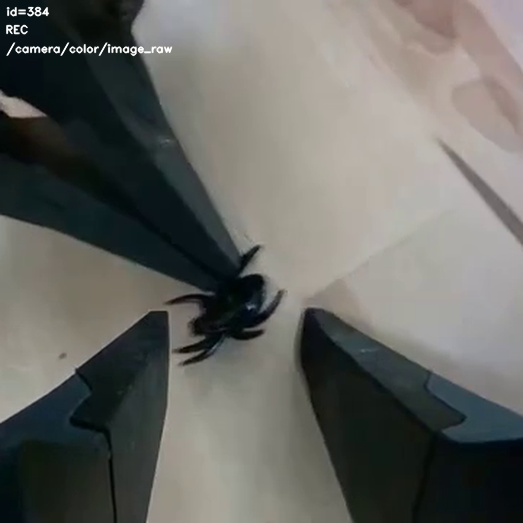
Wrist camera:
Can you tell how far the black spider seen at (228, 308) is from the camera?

About 5 inches.

